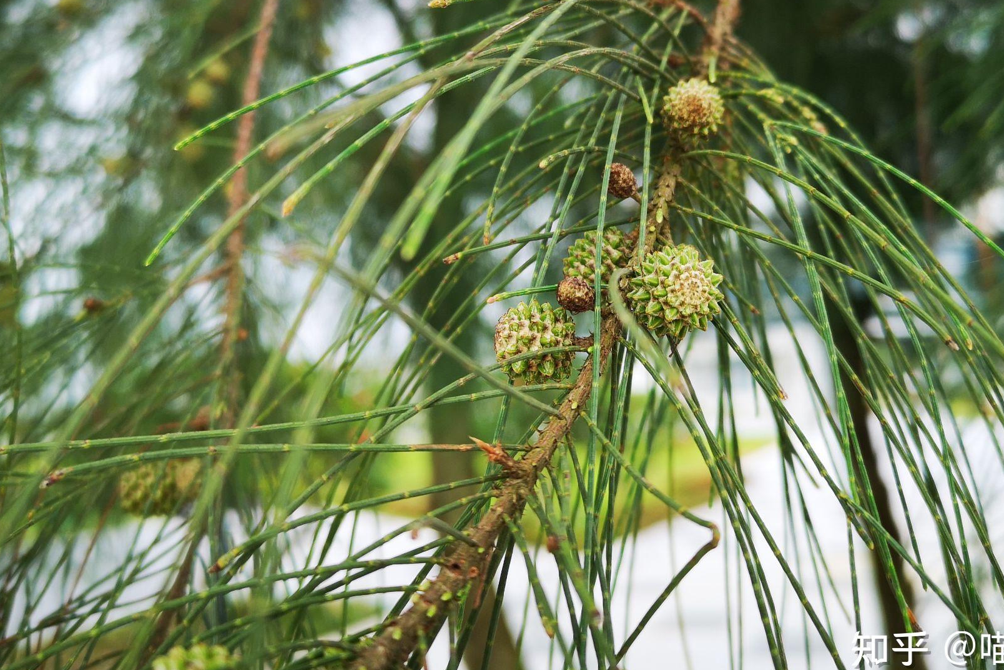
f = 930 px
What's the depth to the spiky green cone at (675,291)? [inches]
From the viewpoint of this photo, the spiky green cone at (675,291) is 5.6 inches away.

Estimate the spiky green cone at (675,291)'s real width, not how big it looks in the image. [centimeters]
To grasp the spiky green cone at (675,291), the gripper must open about 1.4 centimeters.

